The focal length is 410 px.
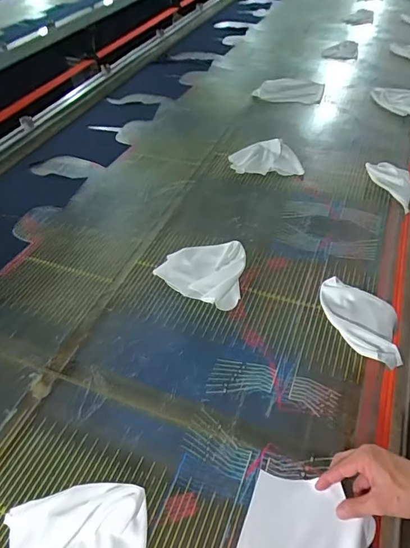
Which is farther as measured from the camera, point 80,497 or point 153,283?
point 153,283

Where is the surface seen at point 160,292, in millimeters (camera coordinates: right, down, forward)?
(-91, 38, 843)

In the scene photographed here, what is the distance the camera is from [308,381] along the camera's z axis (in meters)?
0.686

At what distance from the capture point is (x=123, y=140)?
1.289 meters

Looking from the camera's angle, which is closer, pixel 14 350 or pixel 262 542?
pixel 262 542

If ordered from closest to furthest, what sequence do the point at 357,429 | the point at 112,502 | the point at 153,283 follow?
the point at 112,502
the point at 357,429
the point at 153,283

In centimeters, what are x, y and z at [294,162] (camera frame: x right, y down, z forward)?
(24.9, -31.1, 114.4)

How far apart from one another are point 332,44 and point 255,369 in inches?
72.02

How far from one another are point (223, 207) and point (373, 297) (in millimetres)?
415

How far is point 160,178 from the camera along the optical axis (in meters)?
1.177

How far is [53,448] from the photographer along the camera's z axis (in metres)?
0.630

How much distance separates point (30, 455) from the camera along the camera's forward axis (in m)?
0.625

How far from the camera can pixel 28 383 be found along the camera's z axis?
0.716m

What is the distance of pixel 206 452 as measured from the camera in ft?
2.011

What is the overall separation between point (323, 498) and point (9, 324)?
2.130ft

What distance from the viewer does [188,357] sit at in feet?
2.377

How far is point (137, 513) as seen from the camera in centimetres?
55.5

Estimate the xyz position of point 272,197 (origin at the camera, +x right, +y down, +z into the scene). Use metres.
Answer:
(0.171, -0.196, 1.042)

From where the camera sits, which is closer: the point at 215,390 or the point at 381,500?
the point at 381,500

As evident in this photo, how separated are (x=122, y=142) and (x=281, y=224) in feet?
2.029

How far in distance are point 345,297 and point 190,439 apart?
395mm

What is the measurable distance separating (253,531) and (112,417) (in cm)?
26.9

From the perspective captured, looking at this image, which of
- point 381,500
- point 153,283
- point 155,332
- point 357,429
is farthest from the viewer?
point 153,283
